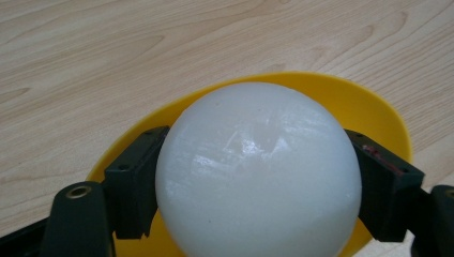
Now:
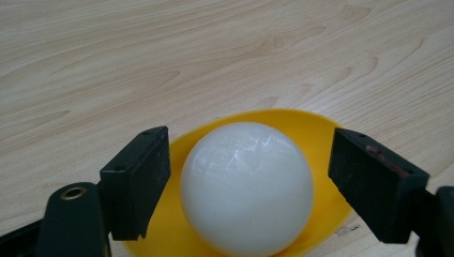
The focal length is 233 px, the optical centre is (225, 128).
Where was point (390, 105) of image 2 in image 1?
[422, 70]
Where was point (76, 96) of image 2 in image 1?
[38, 70]
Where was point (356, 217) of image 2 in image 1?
hidden
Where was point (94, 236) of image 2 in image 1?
on the gripper
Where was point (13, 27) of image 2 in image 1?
out of view
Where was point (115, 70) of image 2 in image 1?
[84, 36]
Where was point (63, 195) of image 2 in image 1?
on the gripper
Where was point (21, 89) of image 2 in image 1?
out of view
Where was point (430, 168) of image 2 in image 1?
out of view
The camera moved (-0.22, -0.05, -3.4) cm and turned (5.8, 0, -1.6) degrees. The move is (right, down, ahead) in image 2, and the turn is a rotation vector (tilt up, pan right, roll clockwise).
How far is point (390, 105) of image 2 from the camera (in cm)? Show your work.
Match in image 1: (422, 70)
Lens distortion: small
Without the rotation = (422, 70) rotated by (-5.8, 0, 1.6) degrees = (420, 100)
Disparity in x = 420 - 390 = 30 px
Pixels from centre = 420 - 225 = 195 px
Depth = (focal length * move right - pixels from centre * move ahead) / disparity = (233 * (-0.22) - 195 * (-3.4)) / 30 = (-51.26 - (-663)) / 30 = 611.74 / 30 = 20.4 cm
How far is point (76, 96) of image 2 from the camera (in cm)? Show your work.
Match in image 1: (38, 70)
Lens distortion: small
Without the rotation = (38, 70) rotated by (-5.8, 0, 1.6) degrees = (43, 89)
Disparity in x = 43 - 76 = -33 px
Pixels from centre = 43 - 225 = -182 px
Depth = (focal length * move right - pixels from centre * move ahead) / disparity = (233 * (-0.22) - (-182) * (-3.4)) / (-33) = (-51.26 - 618.8) / (-33) = -670.06 / (-33) = 20.3 cm
